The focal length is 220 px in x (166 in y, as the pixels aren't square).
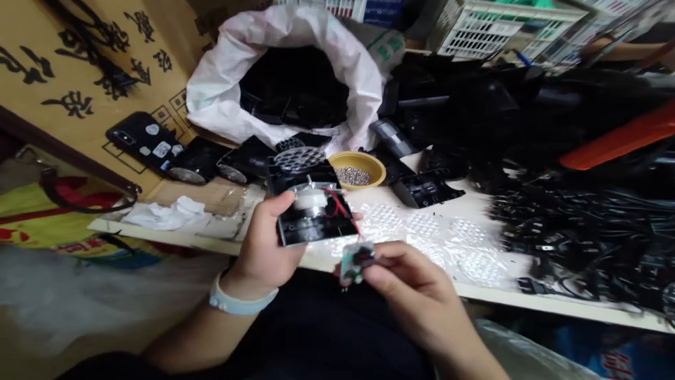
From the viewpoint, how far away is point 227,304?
0.618 feet

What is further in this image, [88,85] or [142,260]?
[142,260]

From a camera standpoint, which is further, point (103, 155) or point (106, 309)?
point (106, 309)

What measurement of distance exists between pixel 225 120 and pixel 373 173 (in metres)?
0.30

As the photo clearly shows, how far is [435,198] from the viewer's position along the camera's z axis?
17.29 inches

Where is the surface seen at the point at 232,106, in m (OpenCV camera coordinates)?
(-0.193, -0.203, 0.365)

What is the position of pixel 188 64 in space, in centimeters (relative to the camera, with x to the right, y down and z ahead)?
(-26.4, -29.7, 33.1)

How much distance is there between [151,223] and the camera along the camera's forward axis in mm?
304

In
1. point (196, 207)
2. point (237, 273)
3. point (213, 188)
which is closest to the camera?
point (237, 273)

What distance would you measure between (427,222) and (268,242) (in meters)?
0.32

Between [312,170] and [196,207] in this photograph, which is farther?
[196,207]

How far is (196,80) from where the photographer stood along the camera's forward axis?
1.081 feet

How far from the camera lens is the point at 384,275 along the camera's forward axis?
19.2 cm

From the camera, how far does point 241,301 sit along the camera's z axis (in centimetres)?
19.4

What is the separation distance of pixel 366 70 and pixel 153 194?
44.0cm

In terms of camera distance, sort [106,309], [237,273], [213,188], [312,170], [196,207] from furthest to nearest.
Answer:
1. [106,309]
2. [213,188]
3. [196,207]
4. [312,170]
5. [237,273]

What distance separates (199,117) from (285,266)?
0.37 m

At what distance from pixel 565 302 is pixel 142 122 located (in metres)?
0.69

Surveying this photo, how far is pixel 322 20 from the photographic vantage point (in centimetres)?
27.4

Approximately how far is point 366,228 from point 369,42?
21.21 inches

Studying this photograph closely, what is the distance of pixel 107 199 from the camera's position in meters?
0.40

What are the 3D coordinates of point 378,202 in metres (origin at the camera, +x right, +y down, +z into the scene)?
(0.072, 0.028, 0.423)

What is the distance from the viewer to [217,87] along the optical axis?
34.1 centimetres
